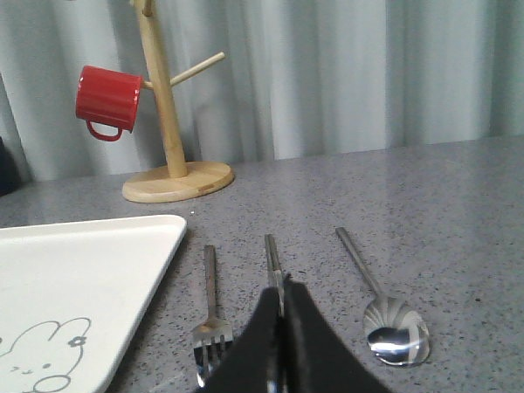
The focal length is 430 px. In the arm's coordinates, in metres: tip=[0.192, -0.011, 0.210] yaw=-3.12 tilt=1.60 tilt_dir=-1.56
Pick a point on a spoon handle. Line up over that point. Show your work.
Spoon handle: pixel (341, 230)
Where the gripper would land: below the picture
Offset right in the picture ~ 0.045 m
Offset up in the picture ~ 0.268 m
Picture right, in the arm's axes = (cos(yaw), sin(yaw)) = (cos(-3.12), sin(-3.12)) = (-1.000, -0.022)
Picture up, in the arm's axes = (-sin(yaw), cos(yaw)) = (0.022, -1.000)
Move = offset right * picture right + offset up * picture up = 0.045 * (-1.000, -0.022) + 0.268 * (0.022, -1.000) = (-0.039, -0.269) m
Target = tip + move = (0.192, -0.011) + (-0.039, -0.269) = (0.153, -0.280) m
Distance to move = sqrt((-0.039)**2 + (-0.269)**2) = 0.272 m
Lined up to begin with (within 0.02 m)? 0.272 >= 0.02, so no
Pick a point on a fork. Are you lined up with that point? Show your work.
Fork: pixel (212, 335)
Where the gripper would land: below the picture
Offset right in the picture ~ -0.052 m
Offset up in the picture ~ 0.114 m
Picture right, in the arm's axes = (cos(yaw), sin(yaw)) = (cos(-3.12), sin(-3.12)) = (-1.000, -0.022)
Picture up, in the arm's axes = (-sin(yaw), cos(yaw)) = (0.022, -1.000)
Move = offset right * picture right + offset up * picture up = -0.052 * (-1.000, -0.022) + 0.114 * (0.022, -1.000) = (0.055, -0.113) m
Target = tip + move = (0.192, -0.011) + (0.055, -0.113) = (0.247, -0.124) m
Distance to move = sqrt(0.055**2 + (-0.113)**2) = 0.126 m
Lined up (within 0.02 m)? 0.126 >= 0.02, so no
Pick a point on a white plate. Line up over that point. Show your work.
White plate: pixel (80, 281)
Where the gripper would land: below the picture
Offset right in the picture ~ -0.178 m
Offset up in the picture ~ 0.217 m
Picture right, in the arm's axes = (cos(yaw), sin(yaw)) = (cos(-3.12), sin(-3.12)) = (-1.000, -0.022)
Picture up, in the arm's axes = (-sin(yaw), cos(yaw)) = (0.022, -1.000)
Move = offset right * picture right + offset up * picture up = -0.178 * (-1.000, -0.022) + 0.217 * (0.022, -1.000) = (0.183, -0.213) m
Target = tip + move = (0.192, -0.011) + (0.183, -0.213) = (0.375, -0.224) m
Distance to move = sqrt(0.183**2 + (-0.213)**2) = 0.281 m
Lined up to begin with (within 0.02 m)? 0.281 >= 0.02, so no
